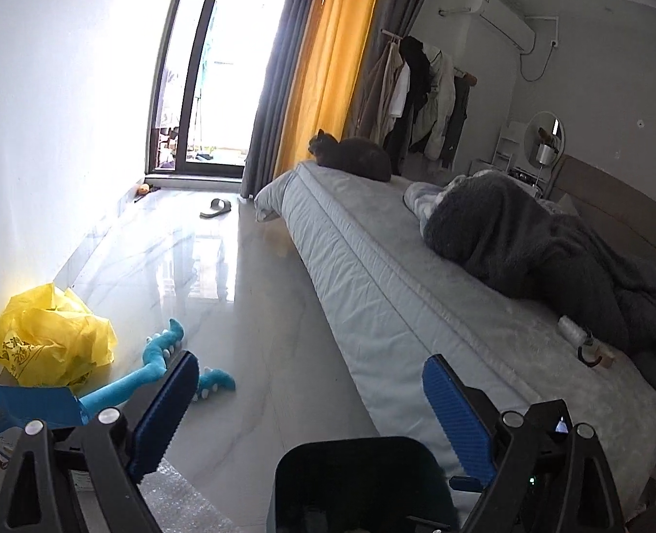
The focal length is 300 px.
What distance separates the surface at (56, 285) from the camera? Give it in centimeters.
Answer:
67
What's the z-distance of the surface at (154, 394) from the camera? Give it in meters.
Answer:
0.08
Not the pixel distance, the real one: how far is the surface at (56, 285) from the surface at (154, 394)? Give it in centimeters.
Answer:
102
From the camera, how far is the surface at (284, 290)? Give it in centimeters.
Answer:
111
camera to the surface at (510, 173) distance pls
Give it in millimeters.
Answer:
2248
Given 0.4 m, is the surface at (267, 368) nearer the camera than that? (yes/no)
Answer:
No
